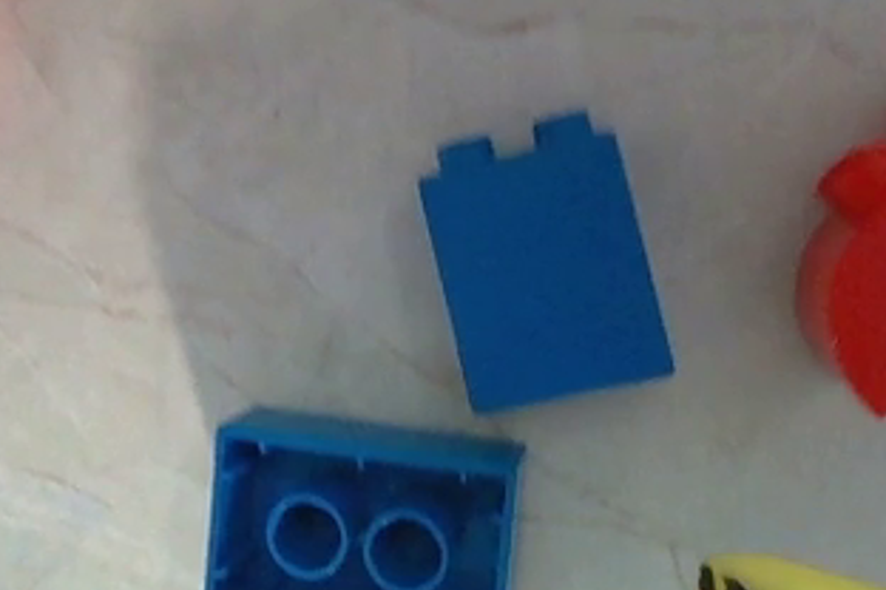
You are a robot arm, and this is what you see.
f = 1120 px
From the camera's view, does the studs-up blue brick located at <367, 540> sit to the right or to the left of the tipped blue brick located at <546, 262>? left
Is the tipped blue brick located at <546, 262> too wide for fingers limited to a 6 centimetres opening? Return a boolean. false
